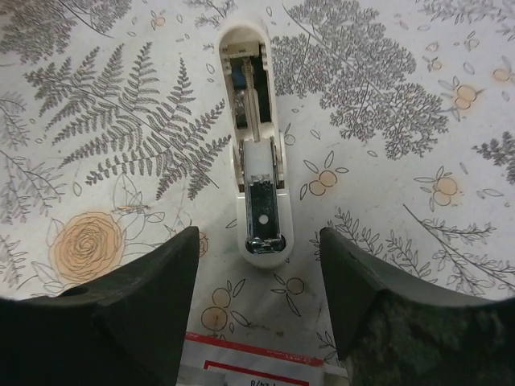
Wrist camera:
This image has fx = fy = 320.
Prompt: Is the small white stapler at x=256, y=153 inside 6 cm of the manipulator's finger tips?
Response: Yes.

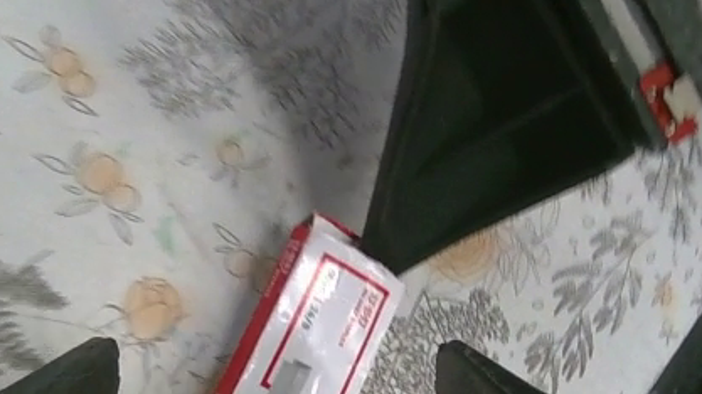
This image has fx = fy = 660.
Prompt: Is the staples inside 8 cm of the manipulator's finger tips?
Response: Yes.

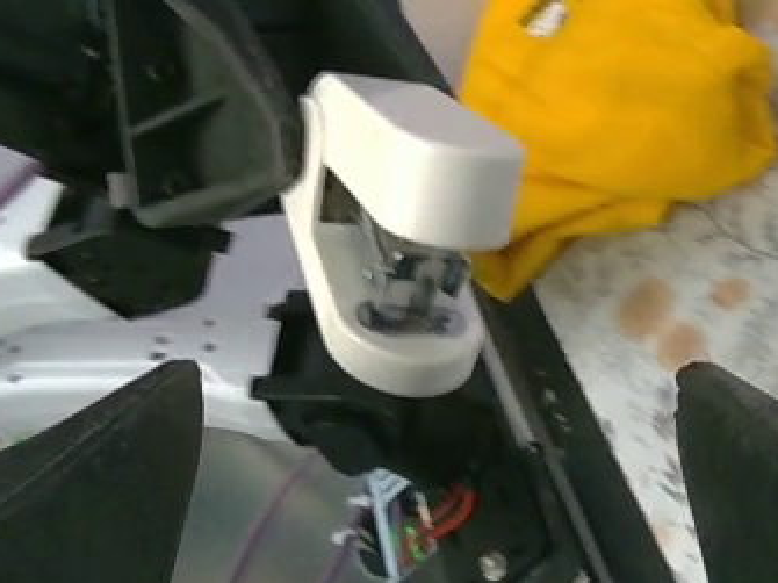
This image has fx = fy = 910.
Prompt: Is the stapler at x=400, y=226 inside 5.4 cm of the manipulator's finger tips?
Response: Yes.

